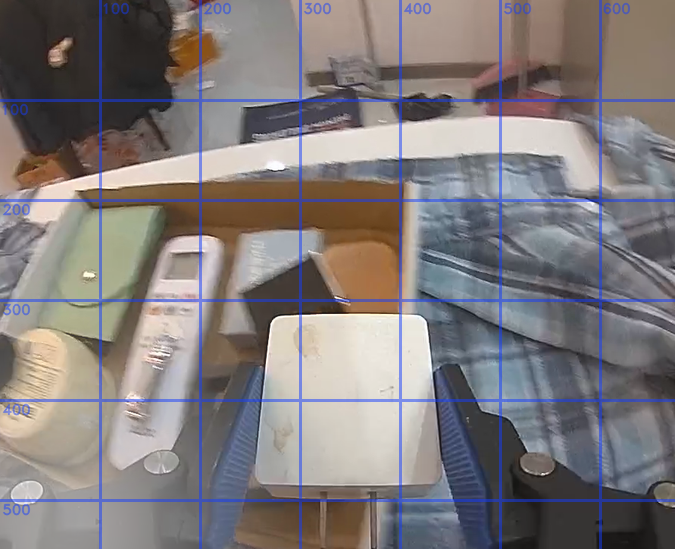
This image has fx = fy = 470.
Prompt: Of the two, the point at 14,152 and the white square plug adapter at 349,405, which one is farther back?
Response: the point at 14,152

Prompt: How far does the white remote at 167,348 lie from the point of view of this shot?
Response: around 0.236 m

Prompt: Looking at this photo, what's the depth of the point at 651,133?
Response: around 0.261 m

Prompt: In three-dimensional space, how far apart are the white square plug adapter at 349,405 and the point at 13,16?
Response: around 1.495 m

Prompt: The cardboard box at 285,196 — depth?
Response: around 0.262 m

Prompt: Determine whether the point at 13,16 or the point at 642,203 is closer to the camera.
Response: the point at 642,203

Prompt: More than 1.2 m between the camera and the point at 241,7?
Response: yes

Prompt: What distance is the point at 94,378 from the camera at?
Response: around 0.215 m

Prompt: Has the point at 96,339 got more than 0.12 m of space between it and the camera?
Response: yes

